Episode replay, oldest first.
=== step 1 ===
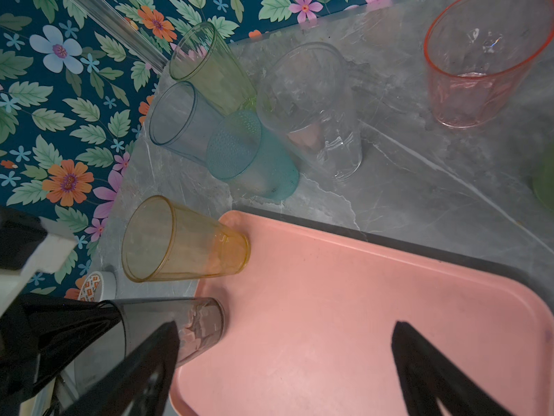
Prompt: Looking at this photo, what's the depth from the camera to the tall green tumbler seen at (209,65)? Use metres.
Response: approx. 0.289 meters

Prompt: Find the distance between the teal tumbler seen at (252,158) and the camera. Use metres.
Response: approx. 0.235 meters

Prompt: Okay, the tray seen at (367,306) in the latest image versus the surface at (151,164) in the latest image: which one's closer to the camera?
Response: the tray seen at (367,306) in the latest image

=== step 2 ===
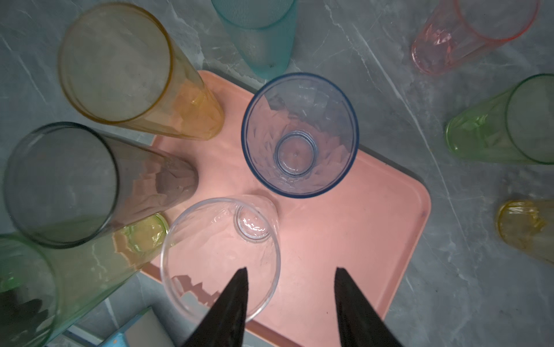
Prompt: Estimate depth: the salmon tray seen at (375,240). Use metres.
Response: approx. 0.272 meters

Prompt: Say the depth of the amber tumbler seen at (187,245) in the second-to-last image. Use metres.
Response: approx. 0.239 meters

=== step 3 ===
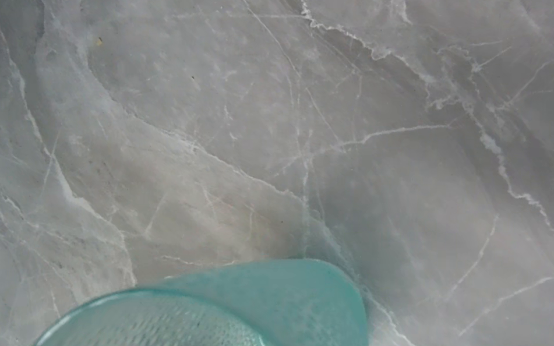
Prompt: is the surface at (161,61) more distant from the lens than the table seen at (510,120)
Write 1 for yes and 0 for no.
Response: 1

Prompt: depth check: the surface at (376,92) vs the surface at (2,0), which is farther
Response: the surface at (2,0)

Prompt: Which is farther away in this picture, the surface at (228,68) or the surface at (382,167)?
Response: the surface at (228,68)

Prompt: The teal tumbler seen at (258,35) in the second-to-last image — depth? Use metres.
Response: approx. 0.175 meters

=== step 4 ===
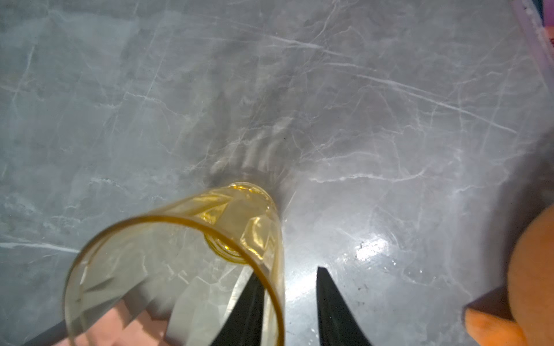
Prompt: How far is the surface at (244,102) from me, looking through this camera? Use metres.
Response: approx. 0.150 meters

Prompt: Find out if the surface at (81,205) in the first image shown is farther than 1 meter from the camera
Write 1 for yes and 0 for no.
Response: 0

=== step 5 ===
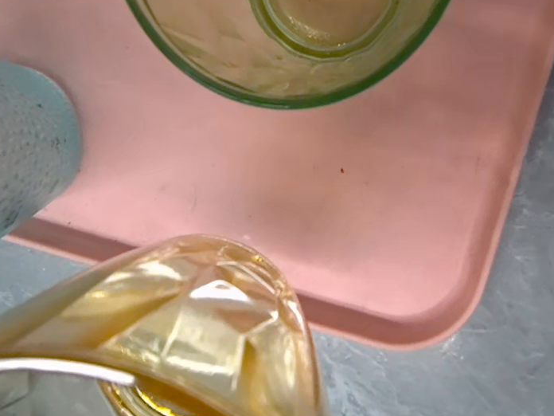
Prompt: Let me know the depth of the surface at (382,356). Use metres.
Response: approx. 0.234 meters

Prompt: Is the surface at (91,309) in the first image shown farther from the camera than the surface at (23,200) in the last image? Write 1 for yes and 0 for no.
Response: 1

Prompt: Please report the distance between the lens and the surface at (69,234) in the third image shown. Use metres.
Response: approx. 0.245 meters

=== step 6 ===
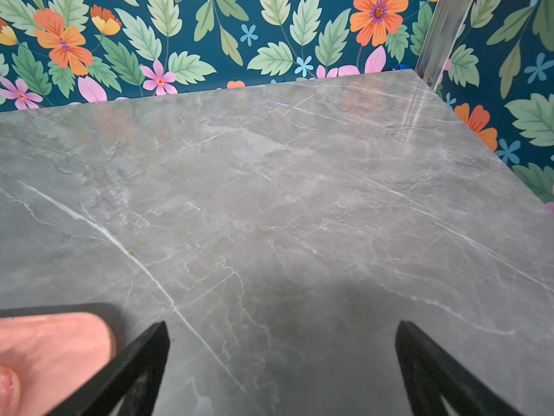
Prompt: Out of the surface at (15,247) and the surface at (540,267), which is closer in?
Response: the surface at (540,267)

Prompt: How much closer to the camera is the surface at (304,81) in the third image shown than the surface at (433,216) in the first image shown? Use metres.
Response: 0.042 meters

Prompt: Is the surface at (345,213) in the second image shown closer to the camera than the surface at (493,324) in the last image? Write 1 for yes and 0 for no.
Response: 0

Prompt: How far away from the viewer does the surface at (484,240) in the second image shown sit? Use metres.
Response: approx. 0.274 meters

